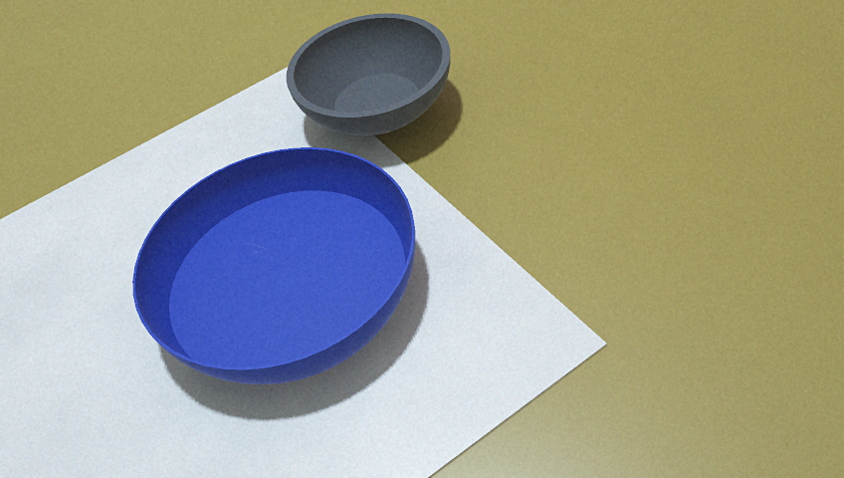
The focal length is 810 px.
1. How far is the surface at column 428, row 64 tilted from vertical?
38 deg
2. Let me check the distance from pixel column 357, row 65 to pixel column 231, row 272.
15.2 cm
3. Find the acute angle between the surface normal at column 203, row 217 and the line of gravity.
67 deg
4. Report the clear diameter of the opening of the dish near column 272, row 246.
12.3 cm
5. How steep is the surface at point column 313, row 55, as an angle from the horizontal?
76 deg
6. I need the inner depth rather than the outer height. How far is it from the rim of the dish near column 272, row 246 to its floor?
2.2 cm
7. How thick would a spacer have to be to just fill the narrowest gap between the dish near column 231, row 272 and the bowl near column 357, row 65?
2.0 cm
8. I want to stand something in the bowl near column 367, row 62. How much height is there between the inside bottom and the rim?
2.6 cm
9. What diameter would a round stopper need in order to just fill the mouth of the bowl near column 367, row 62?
8.0 cm
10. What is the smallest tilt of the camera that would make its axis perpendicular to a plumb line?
48 deg
